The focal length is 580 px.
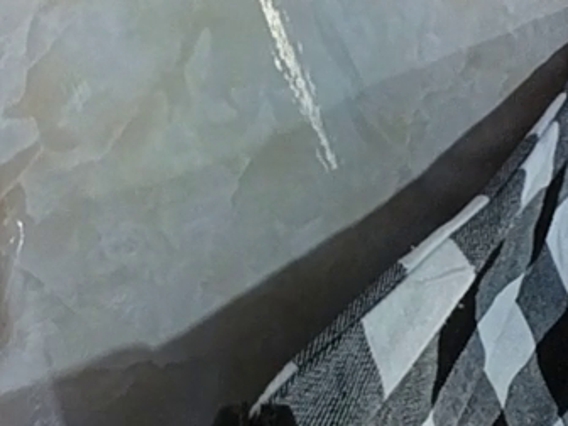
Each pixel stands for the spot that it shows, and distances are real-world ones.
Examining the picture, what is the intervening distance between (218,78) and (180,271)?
5.5 centimetres

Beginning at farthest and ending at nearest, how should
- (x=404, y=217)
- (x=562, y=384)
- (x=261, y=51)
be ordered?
(x=562, y=384)
(x=404, y=217)
(x=261, y=51)

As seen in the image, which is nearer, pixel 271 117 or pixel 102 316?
pixel 102 316

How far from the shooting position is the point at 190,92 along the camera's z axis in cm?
15.4

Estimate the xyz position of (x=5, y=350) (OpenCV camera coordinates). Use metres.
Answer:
(-0.068, 0.036, 0.129)

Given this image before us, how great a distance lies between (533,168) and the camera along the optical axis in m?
0.214

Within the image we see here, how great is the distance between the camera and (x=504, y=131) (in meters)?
0.234

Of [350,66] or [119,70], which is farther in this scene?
[350,66]

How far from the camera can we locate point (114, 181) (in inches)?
5.63

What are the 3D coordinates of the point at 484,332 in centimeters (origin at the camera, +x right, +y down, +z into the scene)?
(7.5, 4.6, 20.6)

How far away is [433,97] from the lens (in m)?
0.208

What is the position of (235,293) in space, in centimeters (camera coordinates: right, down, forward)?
(-1.4, 2.3, 16.4)

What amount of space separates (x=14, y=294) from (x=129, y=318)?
0.031m

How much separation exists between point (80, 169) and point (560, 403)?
220 millimetres

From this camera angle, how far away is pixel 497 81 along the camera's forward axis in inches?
9.12

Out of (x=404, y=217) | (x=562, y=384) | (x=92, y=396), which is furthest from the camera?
(x=562, y=384)

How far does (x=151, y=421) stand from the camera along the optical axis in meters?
0.151

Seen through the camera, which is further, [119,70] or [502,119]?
[502,119]

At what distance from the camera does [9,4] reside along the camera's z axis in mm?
125

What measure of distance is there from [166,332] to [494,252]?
12.2cm

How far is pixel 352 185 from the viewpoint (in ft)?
0.613

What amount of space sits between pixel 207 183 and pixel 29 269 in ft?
0.176

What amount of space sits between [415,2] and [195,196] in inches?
4.52
